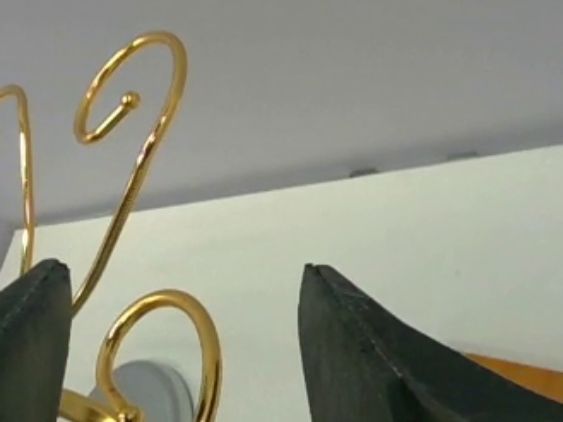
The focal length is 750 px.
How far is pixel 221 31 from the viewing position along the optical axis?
0.508 meters

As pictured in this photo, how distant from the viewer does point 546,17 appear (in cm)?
44.1

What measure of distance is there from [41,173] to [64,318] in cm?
71.0

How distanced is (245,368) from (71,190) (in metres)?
0.339

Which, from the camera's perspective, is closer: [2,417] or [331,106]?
[2,417]

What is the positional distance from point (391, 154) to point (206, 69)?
0.169 m

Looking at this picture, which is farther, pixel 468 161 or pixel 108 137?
pixel 108 137

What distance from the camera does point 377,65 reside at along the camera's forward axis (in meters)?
0.515

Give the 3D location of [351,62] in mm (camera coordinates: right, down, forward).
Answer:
(47, -103, 515)

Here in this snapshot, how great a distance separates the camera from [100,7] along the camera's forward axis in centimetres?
50.6

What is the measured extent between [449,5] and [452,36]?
2.8 cm

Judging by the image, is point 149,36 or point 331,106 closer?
point 149,36

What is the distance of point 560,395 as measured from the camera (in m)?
0.430

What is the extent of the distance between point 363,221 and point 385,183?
3.6cm

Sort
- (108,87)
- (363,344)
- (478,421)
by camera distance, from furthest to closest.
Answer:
(108,87), (363,344), (478,421)

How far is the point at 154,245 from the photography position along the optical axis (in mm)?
779

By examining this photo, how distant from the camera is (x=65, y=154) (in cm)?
74.4

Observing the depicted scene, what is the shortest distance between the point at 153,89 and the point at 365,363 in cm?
52.4

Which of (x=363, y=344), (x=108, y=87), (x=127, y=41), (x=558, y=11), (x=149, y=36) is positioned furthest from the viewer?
(x=108, y=87)

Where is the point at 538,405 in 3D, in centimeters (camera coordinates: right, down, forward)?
(2.6, 2.0, 8.1)

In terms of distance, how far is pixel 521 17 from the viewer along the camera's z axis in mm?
445

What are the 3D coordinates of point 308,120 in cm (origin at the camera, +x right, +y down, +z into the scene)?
(2.0, -7.2, 59.5)

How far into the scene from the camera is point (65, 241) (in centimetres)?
90.4
